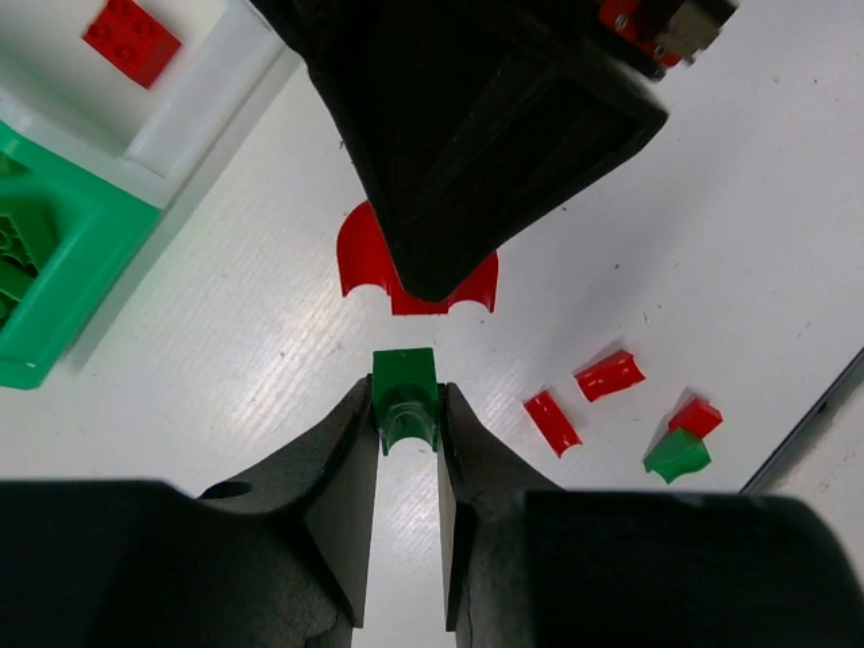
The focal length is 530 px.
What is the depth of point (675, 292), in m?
0.297
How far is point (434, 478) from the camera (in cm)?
8.0
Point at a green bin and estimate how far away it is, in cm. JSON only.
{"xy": [61, 290], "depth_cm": 26.2}
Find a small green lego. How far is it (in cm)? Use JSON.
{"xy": [405, 392], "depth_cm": 12.9}
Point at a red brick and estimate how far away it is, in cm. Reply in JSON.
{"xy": [131, 37], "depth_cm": 26.7}
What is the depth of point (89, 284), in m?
0.268
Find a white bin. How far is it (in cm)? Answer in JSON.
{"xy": [203, 101], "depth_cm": 25.4}
